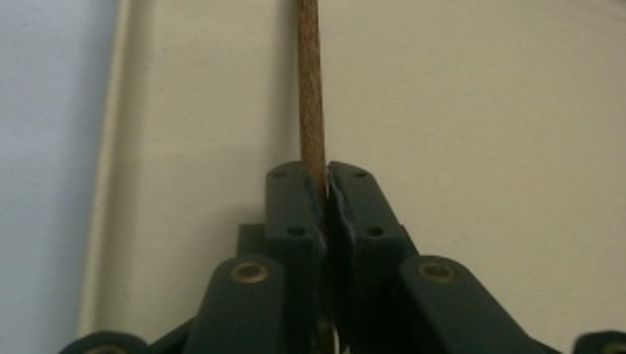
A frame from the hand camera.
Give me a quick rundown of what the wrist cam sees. A dark two-jaw gripper comes in from the bottom, with a thin brown stick between its fingertips running up out of frame. Behind it is a plain cream or beige surface with a raised edge on the left, and a bluish-grey area beyond that edge.
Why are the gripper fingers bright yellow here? They aren't yellow, they're dark, close to black.
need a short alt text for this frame Dark gripper with a thin brown stick
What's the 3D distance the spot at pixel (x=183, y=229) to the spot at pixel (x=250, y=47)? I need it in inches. 2.4 in
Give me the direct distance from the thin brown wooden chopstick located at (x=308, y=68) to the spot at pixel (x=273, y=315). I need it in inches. 3.6 in
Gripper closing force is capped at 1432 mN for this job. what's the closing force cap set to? The closing force cap is 1432 mN.
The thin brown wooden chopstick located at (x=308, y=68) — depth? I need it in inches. 5.4 in
